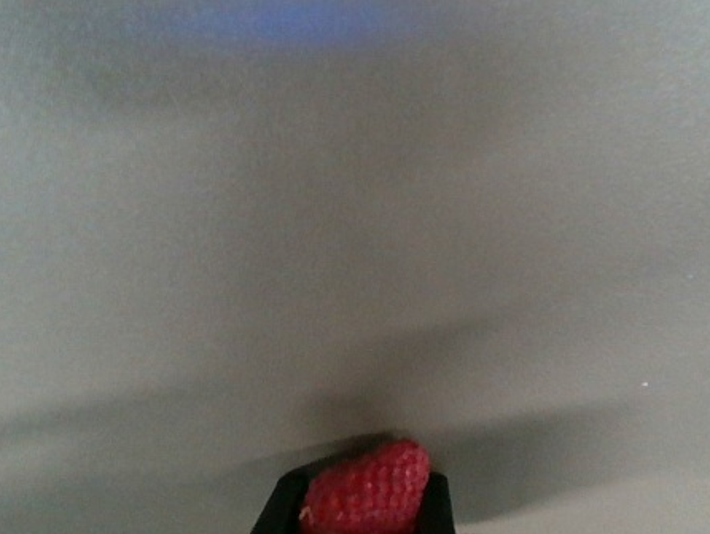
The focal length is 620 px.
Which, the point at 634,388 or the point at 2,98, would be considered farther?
the point at 634,388

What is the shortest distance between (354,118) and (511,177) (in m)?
0.031

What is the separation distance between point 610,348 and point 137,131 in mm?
106

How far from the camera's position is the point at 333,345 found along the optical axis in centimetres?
13.3

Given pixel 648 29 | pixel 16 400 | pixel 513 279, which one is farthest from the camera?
pixel 16 400

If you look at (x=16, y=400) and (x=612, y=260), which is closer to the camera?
(x=612, y=260)

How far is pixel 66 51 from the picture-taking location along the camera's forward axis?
11.1 cm

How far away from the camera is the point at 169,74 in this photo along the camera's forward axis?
11.1 centimetres

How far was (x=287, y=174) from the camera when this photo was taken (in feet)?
0.379

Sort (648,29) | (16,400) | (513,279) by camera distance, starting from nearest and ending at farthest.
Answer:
(648,29) < (513,279) < (16,400)

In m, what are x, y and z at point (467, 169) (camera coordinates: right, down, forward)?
(0.021, -0.018, 0.113)

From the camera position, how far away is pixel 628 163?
0.111 metres

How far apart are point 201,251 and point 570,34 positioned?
78 mm

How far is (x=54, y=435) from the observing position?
0.150 metres

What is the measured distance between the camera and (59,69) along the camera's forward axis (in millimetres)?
110

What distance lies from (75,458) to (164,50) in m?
0.101

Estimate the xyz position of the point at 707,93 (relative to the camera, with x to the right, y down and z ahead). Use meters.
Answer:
(0.062, -0.031, 0.104)

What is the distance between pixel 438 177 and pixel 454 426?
6.1cm

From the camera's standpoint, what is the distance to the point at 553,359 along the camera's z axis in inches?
5.29

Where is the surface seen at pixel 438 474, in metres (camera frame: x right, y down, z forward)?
(0.021, 0.052, 0.152)

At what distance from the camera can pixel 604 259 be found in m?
0.121
